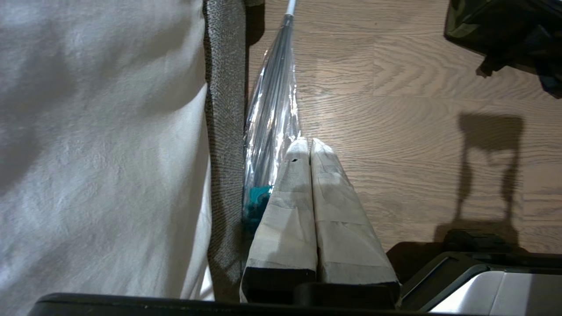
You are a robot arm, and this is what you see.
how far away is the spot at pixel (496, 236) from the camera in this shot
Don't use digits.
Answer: four hundred eighty-eight millimetres
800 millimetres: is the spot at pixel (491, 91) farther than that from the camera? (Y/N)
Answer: N
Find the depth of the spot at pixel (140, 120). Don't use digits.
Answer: one hundred sixty millimetres
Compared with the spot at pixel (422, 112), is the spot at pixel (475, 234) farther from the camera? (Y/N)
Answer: N
